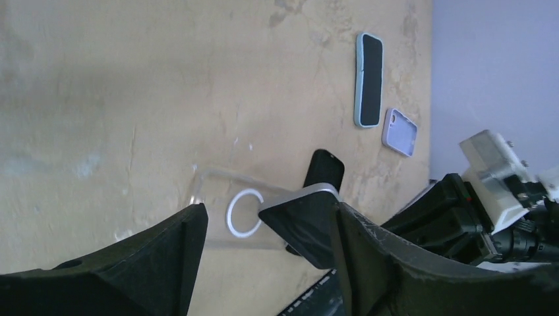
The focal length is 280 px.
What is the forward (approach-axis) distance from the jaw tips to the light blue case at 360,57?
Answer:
34.5 cm
